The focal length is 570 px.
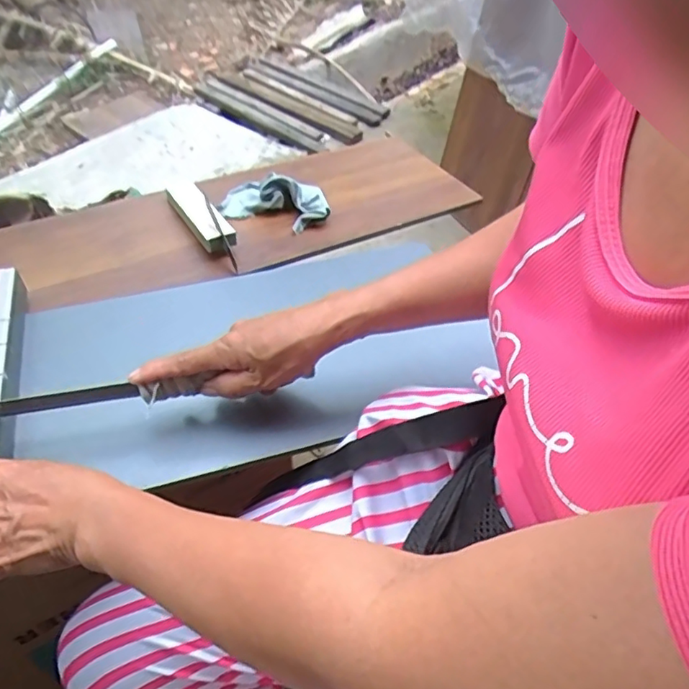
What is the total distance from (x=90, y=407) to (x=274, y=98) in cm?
223.0

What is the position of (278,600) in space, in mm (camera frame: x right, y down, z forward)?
(-26, 100, 222)

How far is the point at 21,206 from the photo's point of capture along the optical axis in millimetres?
718

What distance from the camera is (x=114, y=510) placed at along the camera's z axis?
1.088 feet

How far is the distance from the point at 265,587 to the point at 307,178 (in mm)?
643

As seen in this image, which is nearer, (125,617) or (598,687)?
(598,687)

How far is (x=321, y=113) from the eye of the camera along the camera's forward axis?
2254mm

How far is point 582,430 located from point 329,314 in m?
0.239

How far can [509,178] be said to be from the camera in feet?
4.792

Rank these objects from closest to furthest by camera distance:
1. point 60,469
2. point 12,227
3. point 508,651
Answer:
point 508,651, point 60,469, point 12,227

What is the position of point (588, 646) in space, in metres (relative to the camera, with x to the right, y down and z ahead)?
(0.058, 0.072, 0.136)

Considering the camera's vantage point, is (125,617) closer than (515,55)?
Yes

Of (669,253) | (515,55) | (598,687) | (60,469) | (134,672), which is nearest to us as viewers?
(598,687)

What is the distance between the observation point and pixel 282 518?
445 millimetres

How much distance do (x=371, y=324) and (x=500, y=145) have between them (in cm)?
123.5

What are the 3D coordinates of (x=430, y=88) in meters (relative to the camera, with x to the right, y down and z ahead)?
(0.394, -1.170, 2.631)

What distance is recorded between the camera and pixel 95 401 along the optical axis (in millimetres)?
443

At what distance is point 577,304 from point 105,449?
0.376 meters

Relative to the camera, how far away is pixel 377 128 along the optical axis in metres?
2.200

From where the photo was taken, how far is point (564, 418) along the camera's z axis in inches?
8.92

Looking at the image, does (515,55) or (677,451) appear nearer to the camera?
(677,451)

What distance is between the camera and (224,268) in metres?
0.640

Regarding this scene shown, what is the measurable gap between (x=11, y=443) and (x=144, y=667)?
0.201 meters
